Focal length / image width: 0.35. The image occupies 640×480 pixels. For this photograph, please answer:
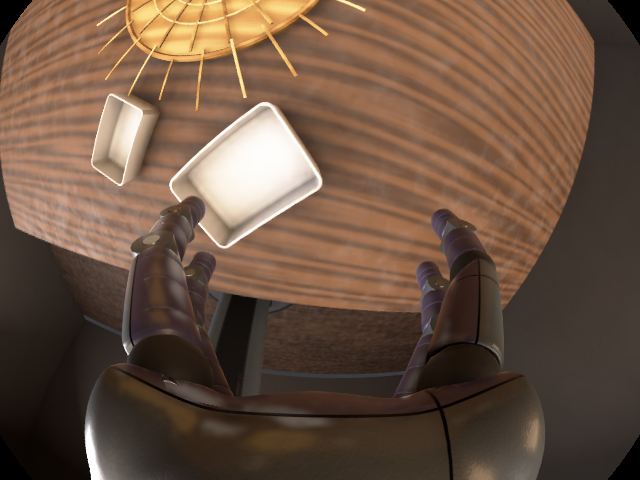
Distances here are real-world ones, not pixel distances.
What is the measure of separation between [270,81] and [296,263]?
1.000ft

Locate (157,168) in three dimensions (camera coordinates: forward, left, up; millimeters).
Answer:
(295, 270, 119)

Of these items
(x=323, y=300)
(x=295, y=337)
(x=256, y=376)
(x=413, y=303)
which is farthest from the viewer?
(x=295, y=337)

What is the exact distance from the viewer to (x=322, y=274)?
426 millimetres

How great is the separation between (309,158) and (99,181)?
0.426m

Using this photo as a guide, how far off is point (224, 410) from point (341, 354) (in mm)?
2143

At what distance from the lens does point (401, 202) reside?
0.359 metres

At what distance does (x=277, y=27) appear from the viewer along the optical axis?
7.71 inches

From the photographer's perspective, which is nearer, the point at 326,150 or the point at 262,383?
the point at 326,150

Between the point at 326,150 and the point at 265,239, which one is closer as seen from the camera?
the point at 326,150

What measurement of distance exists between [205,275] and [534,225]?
27.70 inches

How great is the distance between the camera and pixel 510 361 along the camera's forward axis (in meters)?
1.340

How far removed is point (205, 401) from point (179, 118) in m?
0.369

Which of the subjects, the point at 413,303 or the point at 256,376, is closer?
the point at 413,303

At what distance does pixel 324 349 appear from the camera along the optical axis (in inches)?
71.90

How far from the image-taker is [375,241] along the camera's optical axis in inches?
15.56

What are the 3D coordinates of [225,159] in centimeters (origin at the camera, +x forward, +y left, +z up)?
(30.0, 14.0, 11.9)

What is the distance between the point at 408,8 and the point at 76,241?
0.857 meters

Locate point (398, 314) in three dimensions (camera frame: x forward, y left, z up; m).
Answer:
(1.648, -0.621, -0.590)

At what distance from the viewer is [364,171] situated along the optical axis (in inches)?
12.96

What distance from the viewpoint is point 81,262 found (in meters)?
1.208

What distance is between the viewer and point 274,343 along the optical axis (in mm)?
1740

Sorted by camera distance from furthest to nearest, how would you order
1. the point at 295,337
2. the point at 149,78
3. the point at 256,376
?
the point at 295,337
the point at 256,376
the point at 149,78
